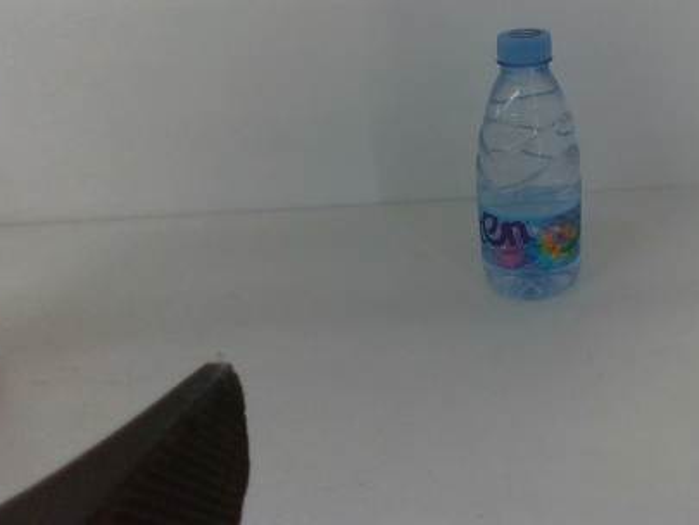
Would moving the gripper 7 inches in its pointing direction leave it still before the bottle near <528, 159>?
Yes
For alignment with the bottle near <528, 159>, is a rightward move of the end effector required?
Yes
